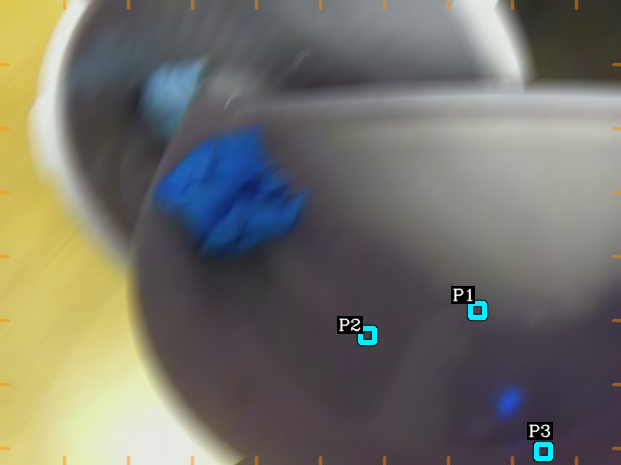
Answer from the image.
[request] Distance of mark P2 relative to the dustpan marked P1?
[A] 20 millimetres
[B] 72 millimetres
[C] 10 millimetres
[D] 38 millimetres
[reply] [D]
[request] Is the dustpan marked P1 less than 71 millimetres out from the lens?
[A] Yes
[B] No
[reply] [B]
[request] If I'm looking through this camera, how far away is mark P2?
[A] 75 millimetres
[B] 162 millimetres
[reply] [B]
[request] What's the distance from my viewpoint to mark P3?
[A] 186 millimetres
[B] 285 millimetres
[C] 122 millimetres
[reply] [C]
